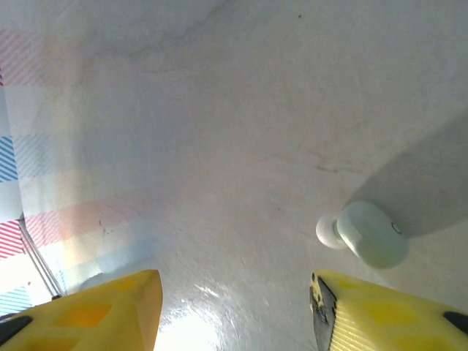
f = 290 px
Q: How far is the loose earbud at pixel (363, 234) from where the picture was taken?
A. 9.3 cm
B. 17.5 cm
A: A.
Q: To pick up the loose earbud at pixel (363, 234), how wide is it across?
A: 1.8 cm
Q: For this image, determine the depth of the tabletop at pixel (220, 110).
A. 13.2 cm
B. 20.6 cm
C. 32.2 cm
A: A.
